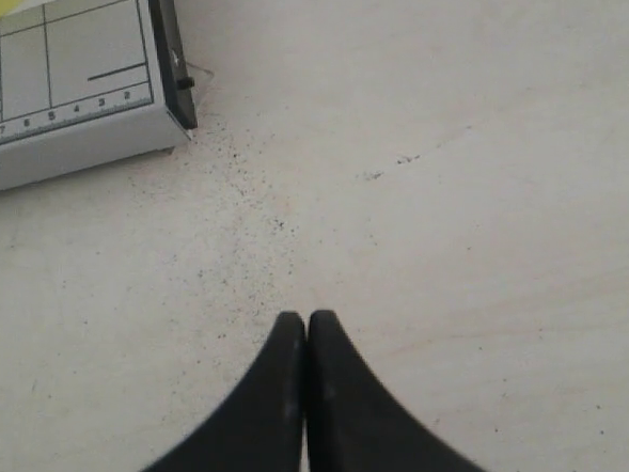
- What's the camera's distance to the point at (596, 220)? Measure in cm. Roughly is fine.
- Roughly 20 cm.
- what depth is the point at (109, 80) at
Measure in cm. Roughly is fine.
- Roughly 20 cm.
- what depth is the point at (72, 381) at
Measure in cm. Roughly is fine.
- Roughly 21 cm.
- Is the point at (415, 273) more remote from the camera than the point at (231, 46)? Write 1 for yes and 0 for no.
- 0
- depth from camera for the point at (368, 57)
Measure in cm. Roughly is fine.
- Roughly 23 cm.
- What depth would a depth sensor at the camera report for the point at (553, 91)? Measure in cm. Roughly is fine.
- Roughly 21 cm.
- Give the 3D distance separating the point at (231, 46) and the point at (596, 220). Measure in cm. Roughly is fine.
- Roughly 17 cm.
